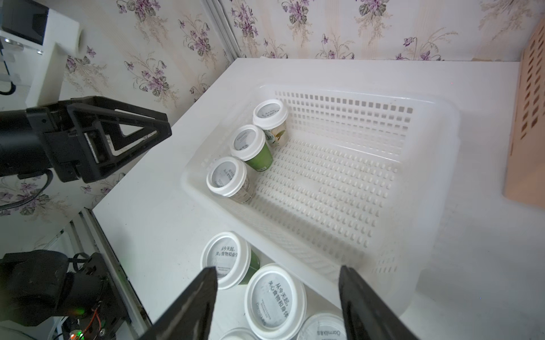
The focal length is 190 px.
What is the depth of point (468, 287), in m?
0.22
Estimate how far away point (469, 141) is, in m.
0.31
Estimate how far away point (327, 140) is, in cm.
39.6
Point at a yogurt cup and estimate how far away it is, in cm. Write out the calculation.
Position in the image: (271, 111)
Endpoints: (252, 122), (285, 123)
Size in the image = sqrt((285 - 252)^2 + (123 - 122)^2) = 33 px
True size ≈ 6.6 cm
Distance = focal length * true size / size in the image = 190 * 6.6 / 33 = 38.0 cm
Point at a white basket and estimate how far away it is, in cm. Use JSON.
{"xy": [347, 203], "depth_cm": 31.9}
